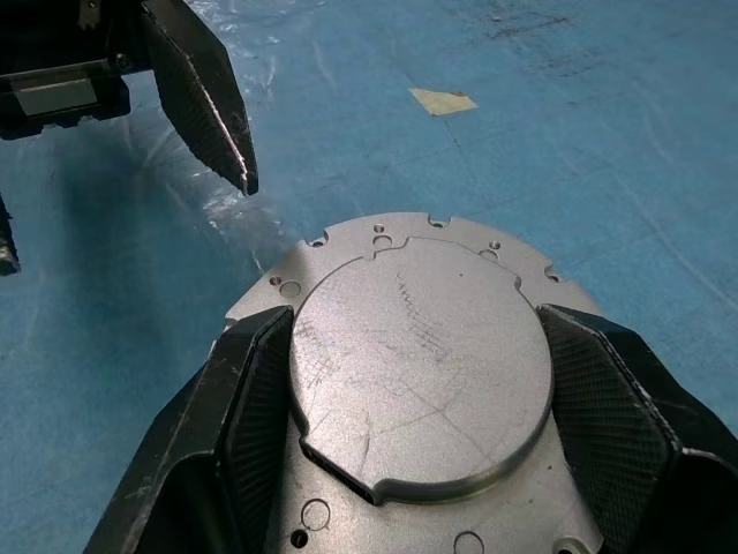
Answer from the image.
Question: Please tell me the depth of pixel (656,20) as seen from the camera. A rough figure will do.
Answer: 272 mm

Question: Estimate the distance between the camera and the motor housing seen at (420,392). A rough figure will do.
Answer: 86 mm

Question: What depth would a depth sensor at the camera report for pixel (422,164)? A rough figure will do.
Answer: 194 mm

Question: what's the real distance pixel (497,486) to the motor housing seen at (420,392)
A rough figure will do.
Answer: 21 mm

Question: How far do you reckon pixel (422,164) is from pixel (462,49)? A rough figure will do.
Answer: 107 mm

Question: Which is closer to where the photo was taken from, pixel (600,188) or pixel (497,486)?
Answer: pixel (497,486)

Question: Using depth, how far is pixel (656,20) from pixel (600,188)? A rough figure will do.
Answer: 171 mm

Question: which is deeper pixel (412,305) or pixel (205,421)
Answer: pixel (412,305)

